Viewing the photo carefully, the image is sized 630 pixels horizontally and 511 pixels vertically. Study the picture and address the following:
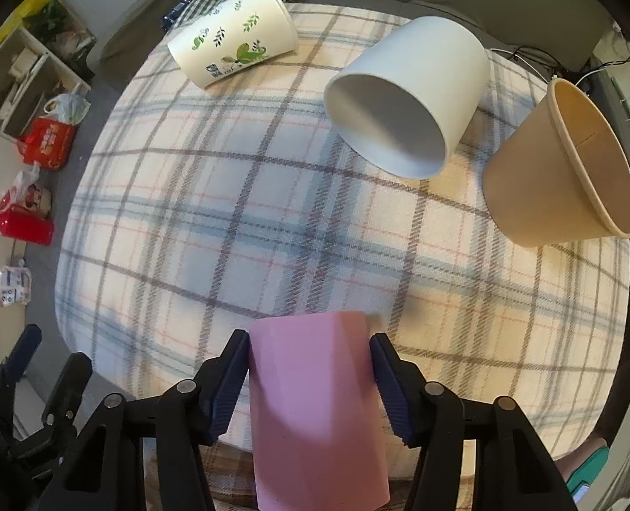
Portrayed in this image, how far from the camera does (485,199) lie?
14.4cm

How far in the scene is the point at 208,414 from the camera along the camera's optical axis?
6.3 cm

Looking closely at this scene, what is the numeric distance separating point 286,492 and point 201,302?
0.113m

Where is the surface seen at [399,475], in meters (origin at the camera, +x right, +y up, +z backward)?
(0.057, -0.145, -0.121)

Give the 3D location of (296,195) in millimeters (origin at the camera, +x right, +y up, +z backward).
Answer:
(-11, 35, -150)

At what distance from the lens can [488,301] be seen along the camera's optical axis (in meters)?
0.135

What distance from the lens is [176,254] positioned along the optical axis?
148 millimetres

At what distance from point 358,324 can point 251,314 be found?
6.4 centimetres

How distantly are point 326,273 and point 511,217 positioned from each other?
0.389ft

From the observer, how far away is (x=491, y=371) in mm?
128

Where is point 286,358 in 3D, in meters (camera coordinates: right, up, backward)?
(-0.011, -0.040, -0.097)

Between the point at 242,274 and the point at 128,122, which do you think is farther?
the point at 128,122

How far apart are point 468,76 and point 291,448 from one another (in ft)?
0.622

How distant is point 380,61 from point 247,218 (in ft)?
0.362

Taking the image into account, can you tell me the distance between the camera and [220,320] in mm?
141

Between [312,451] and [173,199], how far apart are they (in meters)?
0.164

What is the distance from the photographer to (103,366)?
5.51 inches

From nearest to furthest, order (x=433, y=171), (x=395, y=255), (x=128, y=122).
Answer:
(x=433, y=171) → (x=395, y=255) → (x=128, y=122)

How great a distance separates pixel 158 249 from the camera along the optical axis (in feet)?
0.490

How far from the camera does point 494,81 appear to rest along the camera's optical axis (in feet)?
0.517

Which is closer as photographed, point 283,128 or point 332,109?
point 332,109

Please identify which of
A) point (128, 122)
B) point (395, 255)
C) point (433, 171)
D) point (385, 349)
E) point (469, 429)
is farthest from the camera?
point (128, 122)

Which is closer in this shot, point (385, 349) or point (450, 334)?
point (385, 349)
